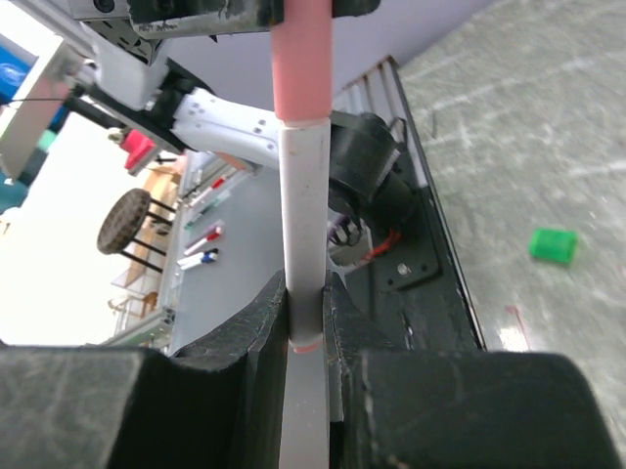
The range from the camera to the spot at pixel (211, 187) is 82.2 centimetres.
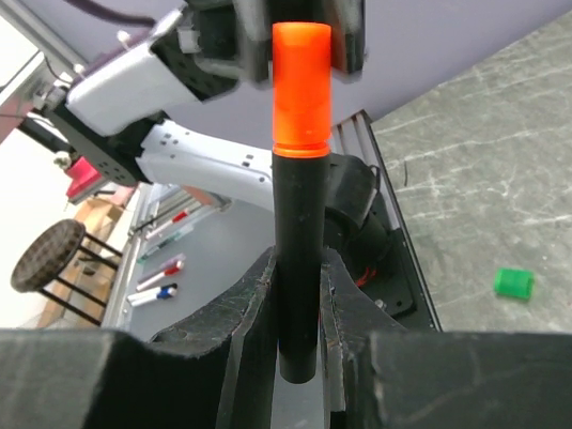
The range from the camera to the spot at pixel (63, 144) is 127.3 centimetres.
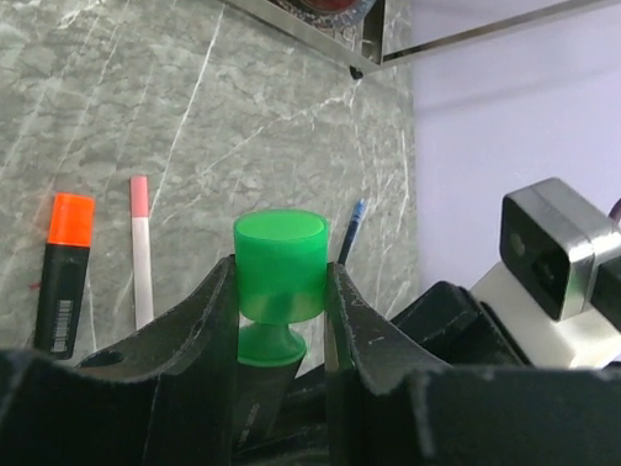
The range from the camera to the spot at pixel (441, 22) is 76.5 centimetres.
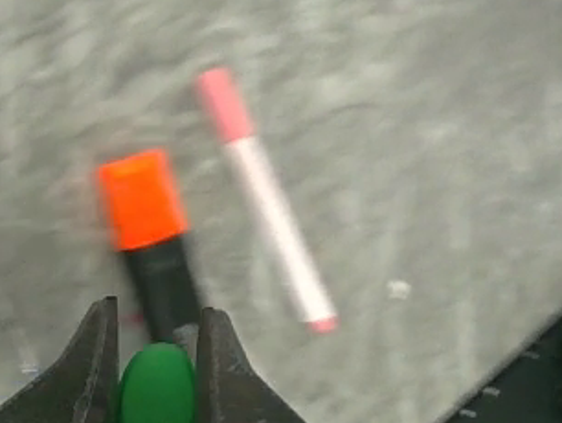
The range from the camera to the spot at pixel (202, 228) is 29.4 centimetres.
